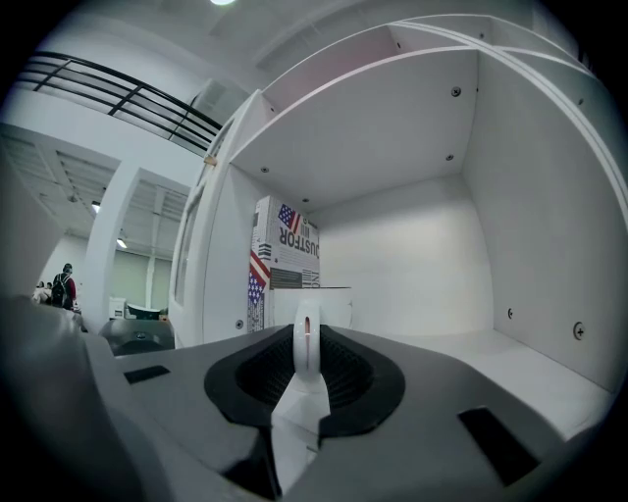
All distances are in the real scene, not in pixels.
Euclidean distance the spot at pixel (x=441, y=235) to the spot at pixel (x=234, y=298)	0.38 m
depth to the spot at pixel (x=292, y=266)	0.28 m
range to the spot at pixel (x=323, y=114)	0.15 m
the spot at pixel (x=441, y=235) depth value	0.23 m
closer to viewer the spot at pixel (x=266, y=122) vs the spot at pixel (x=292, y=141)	the spot at pixel (x=292, y=141)
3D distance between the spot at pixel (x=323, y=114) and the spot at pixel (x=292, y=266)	0.25 m
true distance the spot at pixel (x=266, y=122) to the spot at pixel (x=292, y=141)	0.24 m
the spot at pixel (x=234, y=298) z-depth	0.21 m
